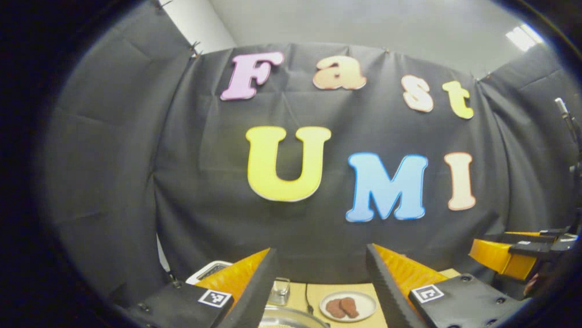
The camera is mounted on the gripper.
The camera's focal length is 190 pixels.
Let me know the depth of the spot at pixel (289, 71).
0.79 m

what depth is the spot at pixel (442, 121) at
0.63 m

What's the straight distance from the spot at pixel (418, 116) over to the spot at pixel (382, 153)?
0.28 m

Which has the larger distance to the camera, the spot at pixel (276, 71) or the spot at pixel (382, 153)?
The spot at pixel (276, 71)

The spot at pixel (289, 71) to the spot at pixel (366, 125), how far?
0.47 m

